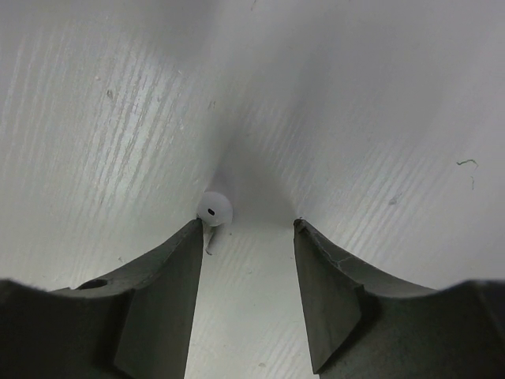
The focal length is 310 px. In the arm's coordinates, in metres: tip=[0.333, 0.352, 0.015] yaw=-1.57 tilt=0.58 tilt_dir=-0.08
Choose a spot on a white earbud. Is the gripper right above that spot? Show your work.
White earbud: pixel (215, 209)
Going straight down, the gripper lands at: (248, 222)
Offset right in the picture ≈ -0.016 m
Offset up in the picture ≈ 0.008 m
Picture right, in the arm's axes = (cos(yaw), sin(yaw)) = (cos(-1.57), sin(-1.57)) = (0.001, -1.000)
Picture up, in the arm's axes = (-sin(yaw), cos(yaw)) = (1.000, 0.001)
Move = offset right · picture right + offset up · picture up = -0.016 · (0.001, -1.000) + 0.008 · (1.000, 0.001) = (0.008, 0.016) m
New position = tip + move = (0.333, 0.352) + (0.008, 0.016) = (0.341, 0.368) m
Length of the move = √(0.008² + 0.016²) = 0.018 m
Lined up (within 0.02 m)? 0.018 < 0.02, so yes
